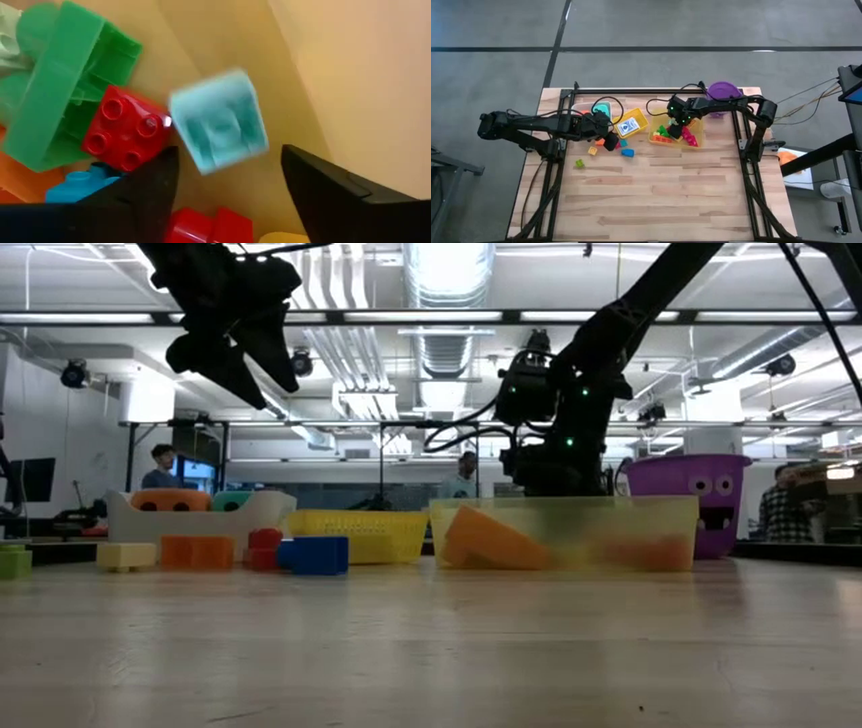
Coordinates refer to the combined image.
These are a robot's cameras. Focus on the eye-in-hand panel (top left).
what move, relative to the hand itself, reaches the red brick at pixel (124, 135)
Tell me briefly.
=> The move is 49 millimetres left, 17 millimetres up and 10 millimetres back.
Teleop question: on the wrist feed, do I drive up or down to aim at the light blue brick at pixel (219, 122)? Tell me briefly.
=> Go up.
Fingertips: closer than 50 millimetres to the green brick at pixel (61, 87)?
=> no
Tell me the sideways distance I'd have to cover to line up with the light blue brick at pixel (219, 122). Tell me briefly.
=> 9 millimetres left.
